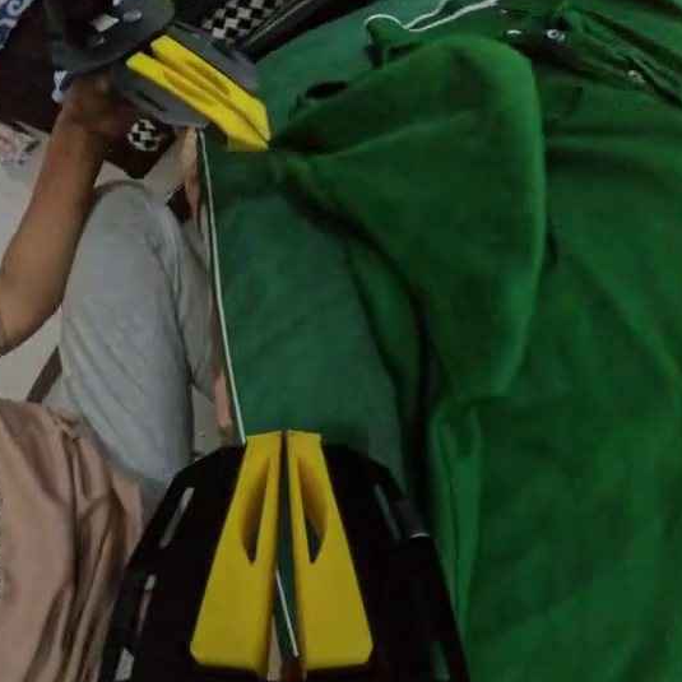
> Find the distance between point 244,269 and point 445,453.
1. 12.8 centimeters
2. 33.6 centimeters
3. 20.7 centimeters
3
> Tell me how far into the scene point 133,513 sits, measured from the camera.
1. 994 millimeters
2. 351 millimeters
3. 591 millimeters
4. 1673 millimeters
2
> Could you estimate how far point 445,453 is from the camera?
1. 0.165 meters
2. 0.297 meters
1
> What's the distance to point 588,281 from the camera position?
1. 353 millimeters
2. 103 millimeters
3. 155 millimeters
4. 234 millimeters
3
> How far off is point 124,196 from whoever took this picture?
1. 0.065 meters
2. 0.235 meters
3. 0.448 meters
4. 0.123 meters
3
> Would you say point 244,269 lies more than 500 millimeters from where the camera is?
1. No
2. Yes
1
